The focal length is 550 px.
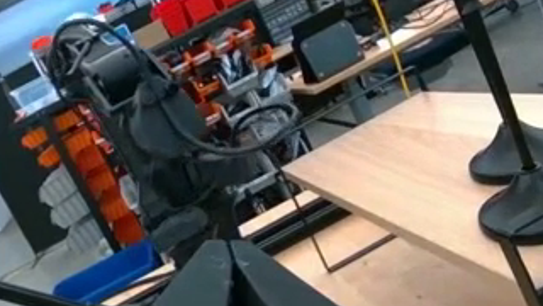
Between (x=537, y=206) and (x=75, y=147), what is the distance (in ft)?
8.59

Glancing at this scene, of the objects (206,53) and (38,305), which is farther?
(206,53)

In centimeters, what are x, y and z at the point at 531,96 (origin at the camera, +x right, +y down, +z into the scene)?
(22.5, -4.9, 53.5)

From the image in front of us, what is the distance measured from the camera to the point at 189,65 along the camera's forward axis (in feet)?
7.84

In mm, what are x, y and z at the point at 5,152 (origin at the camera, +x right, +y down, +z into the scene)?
(-2223, -10, 4296)

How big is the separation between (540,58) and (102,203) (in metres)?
2.79

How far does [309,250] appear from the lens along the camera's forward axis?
2.587ft

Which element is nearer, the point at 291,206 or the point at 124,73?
the point at 124,73

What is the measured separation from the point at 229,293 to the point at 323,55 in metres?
2.43

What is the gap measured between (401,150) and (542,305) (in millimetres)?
271

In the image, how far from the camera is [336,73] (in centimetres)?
246.6

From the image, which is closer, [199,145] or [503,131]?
[503,131]

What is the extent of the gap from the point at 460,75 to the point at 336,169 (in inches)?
129.76

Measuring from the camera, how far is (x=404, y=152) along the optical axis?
541 mm

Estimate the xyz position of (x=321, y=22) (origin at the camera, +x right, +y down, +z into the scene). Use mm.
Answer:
(200, -559, 2468)

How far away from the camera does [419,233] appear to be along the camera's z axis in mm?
383

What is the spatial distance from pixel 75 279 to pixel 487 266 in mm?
2663

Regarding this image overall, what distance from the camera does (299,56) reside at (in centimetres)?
248.6

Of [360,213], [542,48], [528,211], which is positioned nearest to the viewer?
[528,211]

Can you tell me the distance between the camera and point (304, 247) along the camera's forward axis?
0.81 meters

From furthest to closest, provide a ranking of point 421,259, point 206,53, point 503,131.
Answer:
point 206,53 → point 421,259 → point 503,131

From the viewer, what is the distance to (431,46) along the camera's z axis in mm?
3167

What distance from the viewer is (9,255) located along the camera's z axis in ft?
14.20
